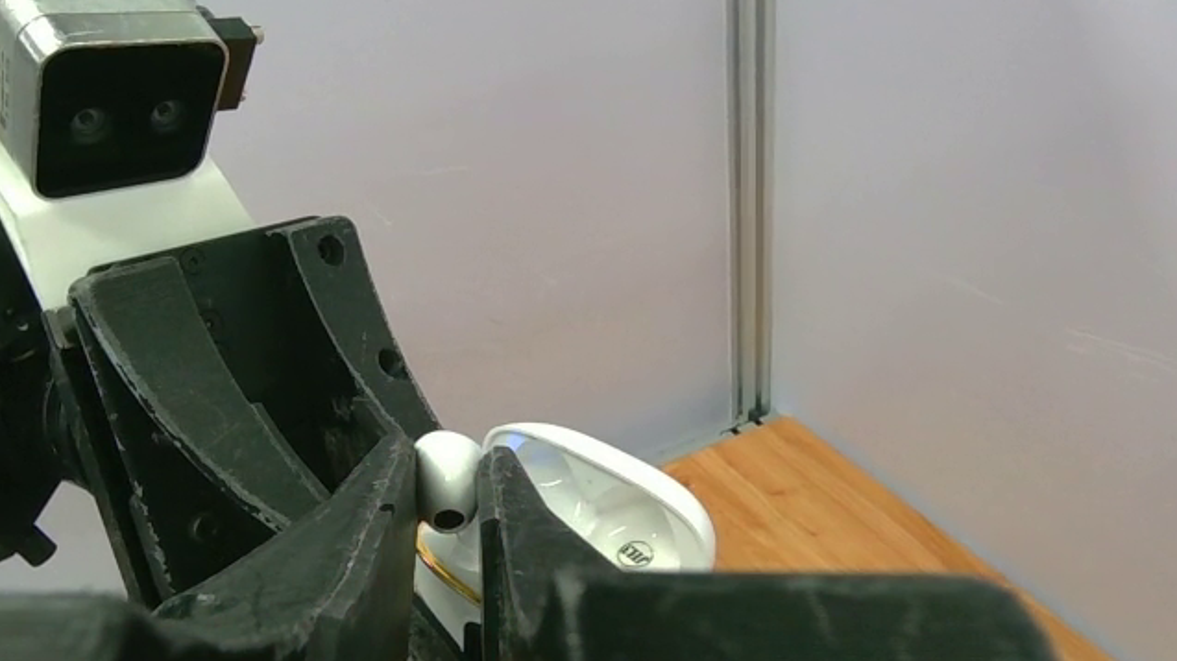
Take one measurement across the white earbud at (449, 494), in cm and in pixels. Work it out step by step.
Actual size ≈ 1.8 cm
Endpoints: (449, 432), (449, 532)
Size in the image = 532 - 432 = 100 px
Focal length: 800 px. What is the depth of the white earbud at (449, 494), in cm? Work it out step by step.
Depth = focal length × actual size / size in the image = 800 × 1.8 / 100 = 14.4 cm
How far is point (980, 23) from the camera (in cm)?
51.7
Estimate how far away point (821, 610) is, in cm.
3.3
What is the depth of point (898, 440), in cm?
72.1
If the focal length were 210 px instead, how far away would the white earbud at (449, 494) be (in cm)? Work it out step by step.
Depth = focal length × actual size / size in the image = 210 × 1.8 / 100 = 3.8 cm
